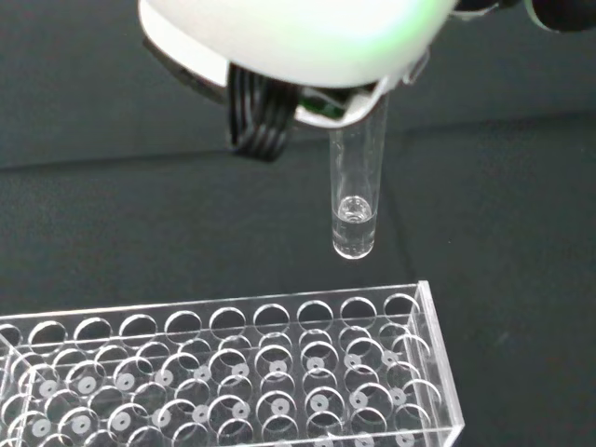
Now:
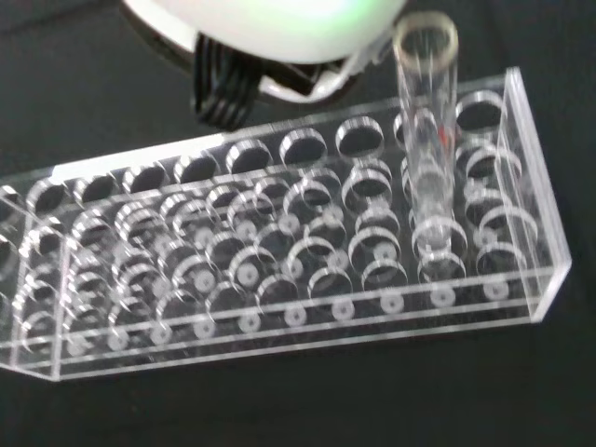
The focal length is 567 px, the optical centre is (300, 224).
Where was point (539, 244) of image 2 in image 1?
[440, 405]
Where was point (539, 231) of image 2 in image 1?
[441, 395]
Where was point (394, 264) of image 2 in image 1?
[328, 415]
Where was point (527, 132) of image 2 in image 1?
[433, 325]
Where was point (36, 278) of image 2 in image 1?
[3, 408]
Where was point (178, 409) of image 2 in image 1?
out of view
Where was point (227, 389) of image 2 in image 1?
out of view
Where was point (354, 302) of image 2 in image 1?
[294, 445]
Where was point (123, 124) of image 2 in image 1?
[100, 272]
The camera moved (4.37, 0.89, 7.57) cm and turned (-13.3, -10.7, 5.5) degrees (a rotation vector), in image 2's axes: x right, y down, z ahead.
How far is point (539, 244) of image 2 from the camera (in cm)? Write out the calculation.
Same point in image 1: (440, 405)
Lens distortion: small
Without the rotation = (440, 405) rotated by (13.3, 10.7, -5.5) degrees = (562, 255)
Disparity in x = 562 − 539 = 23 px
Pixels from centre = 562 − 300 = 262 px
Depth = (focal length × move right − pixels from centre × move ahead) ÷ disparity = (567 × 4.37 − 262 × 7.57) ÷ 23 = (2477.79 − 1983.34) ÷ 23 = 494.45 ÷ 23 = 21.5 cm
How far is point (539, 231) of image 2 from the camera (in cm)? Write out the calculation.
Same point in image 1: (441, 395)
Lens distortion: small
Without the rotation = (441, 395) rotated by (13.3, 10.7, -5.5) degrees = (563, 245)
Disparity in x = 563 − 539 = 24 px
Pixels from centre = 563 − 300 = 263 px
Depth = (focal length × move right − pixels from centre × move ahead) ÷ disparity = (567 × 4.37 − 263 × 7.57) ÷ 24 = (2477.79 − 1990.91) ÷ 24 = 486.88 ÷ 24 = 20.3 cm
